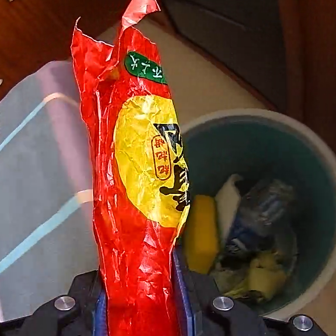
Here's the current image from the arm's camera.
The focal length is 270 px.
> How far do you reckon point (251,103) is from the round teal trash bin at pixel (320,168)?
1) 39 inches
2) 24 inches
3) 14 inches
2
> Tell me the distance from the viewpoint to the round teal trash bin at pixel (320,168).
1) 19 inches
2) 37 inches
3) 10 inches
3
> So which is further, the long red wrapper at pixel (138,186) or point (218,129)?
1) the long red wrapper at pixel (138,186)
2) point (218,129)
2
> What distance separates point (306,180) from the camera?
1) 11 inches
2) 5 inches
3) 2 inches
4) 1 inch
1
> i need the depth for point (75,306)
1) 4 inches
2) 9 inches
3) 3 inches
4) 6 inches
3
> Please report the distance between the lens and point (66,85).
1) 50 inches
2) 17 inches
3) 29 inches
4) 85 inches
2
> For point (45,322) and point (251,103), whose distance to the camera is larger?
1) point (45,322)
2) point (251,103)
2
